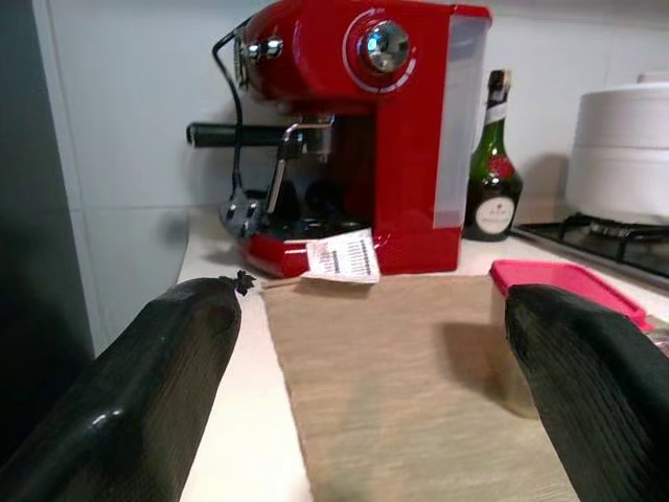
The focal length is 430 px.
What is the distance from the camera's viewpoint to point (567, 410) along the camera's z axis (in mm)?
76

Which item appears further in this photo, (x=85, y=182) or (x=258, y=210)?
(x=85, y=182)

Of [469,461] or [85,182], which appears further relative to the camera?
[85,182]

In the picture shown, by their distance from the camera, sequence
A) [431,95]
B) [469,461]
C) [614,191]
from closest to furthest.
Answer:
[469,461]
[431,95]
[614,191]

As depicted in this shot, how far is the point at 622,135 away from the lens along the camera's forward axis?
527mm

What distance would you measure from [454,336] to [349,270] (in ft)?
0.45

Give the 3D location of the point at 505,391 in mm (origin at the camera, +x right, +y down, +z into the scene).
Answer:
(98, 83, 250)

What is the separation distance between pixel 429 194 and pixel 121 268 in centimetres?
43.1

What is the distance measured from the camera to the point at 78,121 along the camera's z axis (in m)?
0.53

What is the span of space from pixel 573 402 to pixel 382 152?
36.9 cm

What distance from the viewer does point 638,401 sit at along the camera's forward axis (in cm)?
5.8

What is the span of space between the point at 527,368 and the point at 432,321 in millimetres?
261

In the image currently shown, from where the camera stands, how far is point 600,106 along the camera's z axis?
0.55m

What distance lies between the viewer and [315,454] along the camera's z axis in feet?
0.67

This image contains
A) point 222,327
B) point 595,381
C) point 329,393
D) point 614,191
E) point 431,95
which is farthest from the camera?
point 614,191

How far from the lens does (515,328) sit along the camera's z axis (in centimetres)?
9.6

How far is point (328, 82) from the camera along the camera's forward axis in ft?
1.26

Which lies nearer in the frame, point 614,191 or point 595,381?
point 595,381

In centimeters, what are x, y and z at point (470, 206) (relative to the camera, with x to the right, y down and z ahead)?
(18.7, -6.3, 60.4)

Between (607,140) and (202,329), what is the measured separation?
0.61 meters

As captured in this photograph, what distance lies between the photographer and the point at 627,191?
0.53 m

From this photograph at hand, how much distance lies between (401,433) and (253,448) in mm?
75

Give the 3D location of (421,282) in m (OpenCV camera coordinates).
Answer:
(0.084, 0.033, 0.433)
